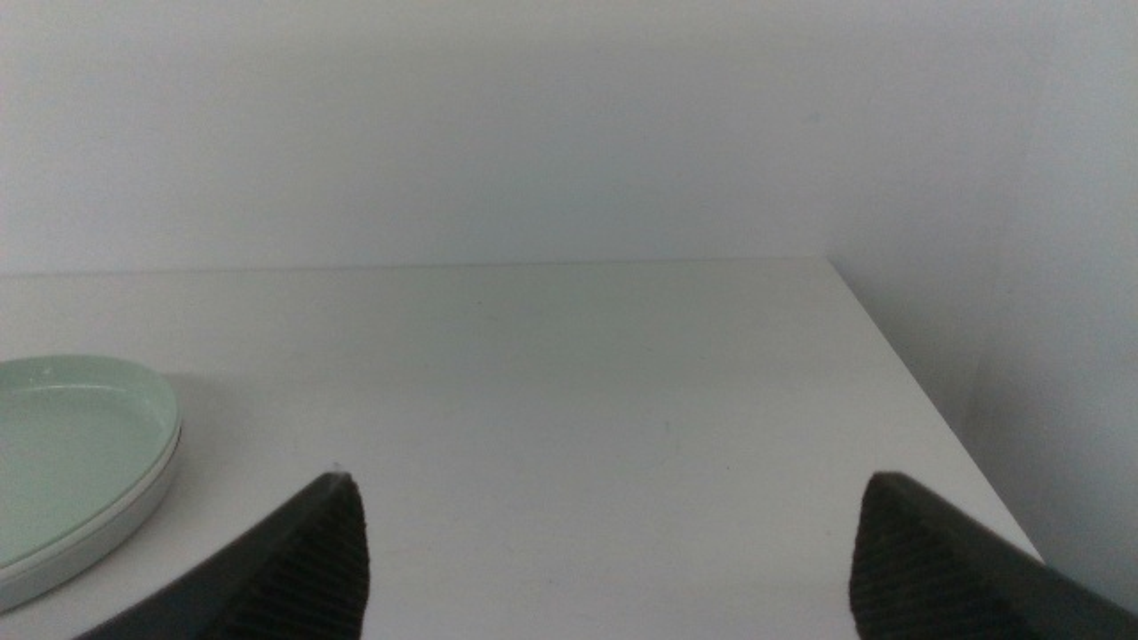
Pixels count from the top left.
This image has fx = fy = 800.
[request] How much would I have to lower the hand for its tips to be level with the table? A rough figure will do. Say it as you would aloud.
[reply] One hundred eighty-one millimetres.
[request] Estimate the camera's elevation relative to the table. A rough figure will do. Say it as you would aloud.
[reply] Two hundred sixty-four millimetres.
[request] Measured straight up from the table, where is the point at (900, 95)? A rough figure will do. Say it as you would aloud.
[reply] One hundred thirty-five millimetres.
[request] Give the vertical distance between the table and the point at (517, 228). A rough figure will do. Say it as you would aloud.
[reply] Twenty-eight millimetres.
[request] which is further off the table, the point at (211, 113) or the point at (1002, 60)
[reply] The point at (1002, 60).
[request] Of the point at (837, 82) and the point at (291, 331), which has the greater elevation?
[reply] The point at (837, 82).
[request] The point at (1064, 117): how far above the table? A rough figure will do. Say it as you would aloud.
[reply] One hundred twenty-eight millimetres.
